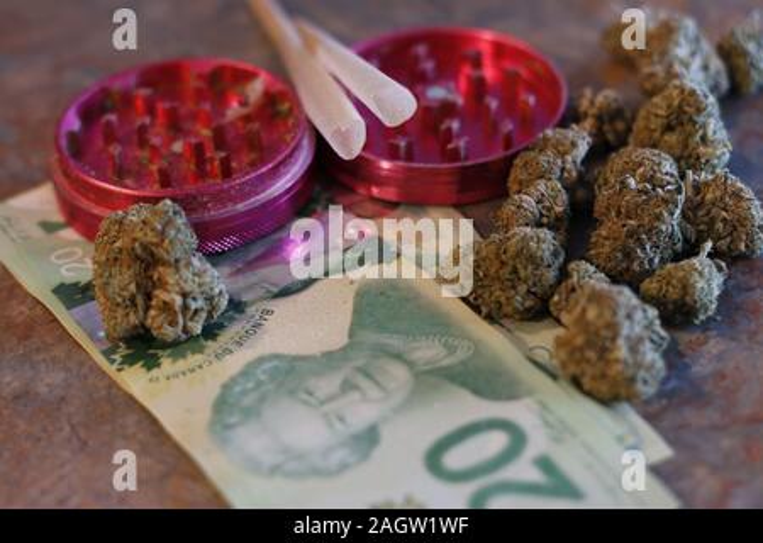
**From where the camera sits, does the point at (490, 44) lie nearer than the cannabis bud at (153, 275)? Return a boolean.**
False

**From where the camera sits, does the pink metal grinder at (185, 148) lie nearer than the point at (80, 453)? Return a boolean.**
False

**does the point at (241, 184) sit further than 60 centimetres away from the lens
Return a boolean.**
False

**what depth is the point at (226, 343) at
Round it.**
Its depth is about 32 centimetres.

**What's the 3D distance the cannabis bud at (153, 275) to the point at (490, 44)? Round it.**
approx 11 centimetres

